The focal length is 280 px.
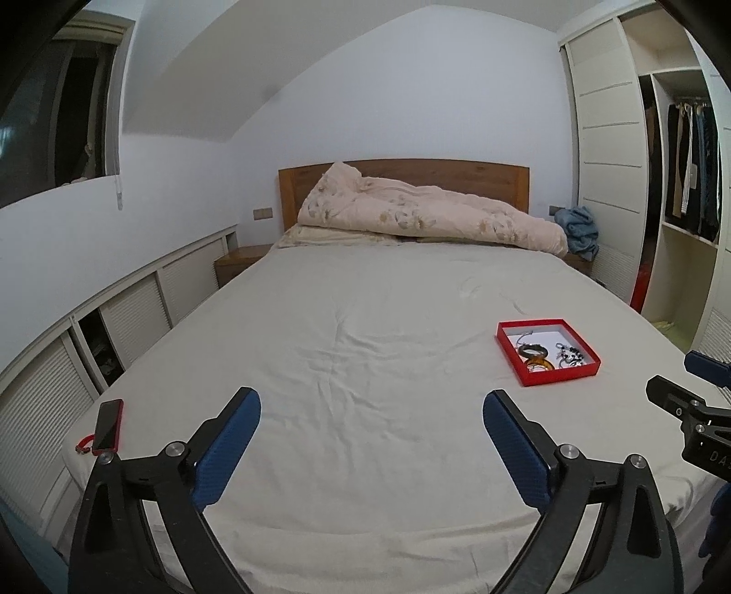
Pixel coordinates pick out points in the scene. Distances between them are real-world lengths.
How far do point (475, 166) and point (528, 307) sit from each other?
53.73 inches

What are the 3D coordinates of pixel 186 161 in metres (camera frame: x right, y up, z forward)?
(-1.168, 0.943, 1.300)

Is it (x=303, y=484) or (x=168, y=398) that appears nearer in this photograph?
(x=303, y=484)

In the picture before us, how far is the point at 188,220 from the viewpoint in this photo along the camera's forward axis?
144.1 centimetres

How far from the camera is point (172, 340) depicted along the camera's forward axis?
710mm

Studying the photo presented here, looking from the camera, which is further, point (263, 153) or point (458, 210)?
point (263, 153)

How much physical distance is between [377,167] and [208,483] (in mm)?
1998

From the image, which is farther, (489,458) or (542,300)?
(542,300)

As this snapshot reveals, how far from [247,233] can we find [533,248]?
2.09 metres

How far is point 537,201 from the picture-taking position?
177.8 centimetres

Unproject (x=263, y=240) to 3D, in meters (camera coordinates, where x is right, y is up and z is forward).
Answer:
(-0.872, 0.572, 2.111)

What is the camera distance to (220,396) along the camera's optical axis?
0.50 metres

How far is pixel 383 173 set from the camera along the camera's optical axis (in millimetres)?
1776

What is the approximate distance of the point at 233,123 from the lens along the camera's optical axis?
1.58m

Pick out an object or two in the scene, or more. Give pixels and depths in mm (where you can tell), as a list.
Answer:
- shallow red box [571, 369]: 465 mm
- red case [108, 425]
- rolled quilt [425, 215]: 1485 mm
- open wardrobe [676, 183]

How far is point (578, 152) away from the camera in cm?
151.7

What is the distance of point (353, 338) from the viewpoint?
69.0 cm

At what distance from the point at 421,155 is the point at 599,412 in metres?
1.86
